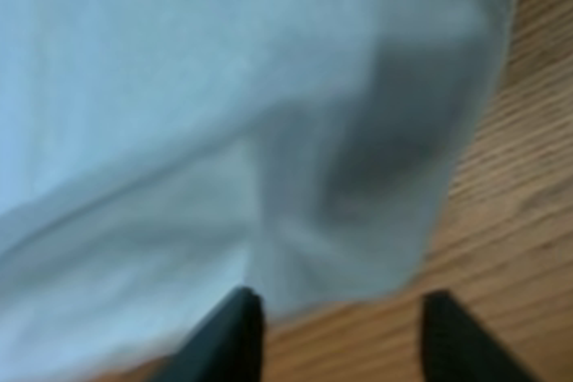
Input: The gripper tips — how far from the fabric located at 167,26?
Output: Approx. 10.6cm.
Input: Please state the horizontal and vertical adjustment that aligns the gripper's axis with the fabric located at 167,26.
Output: Left: 5.3cm, up: 3.2cm.
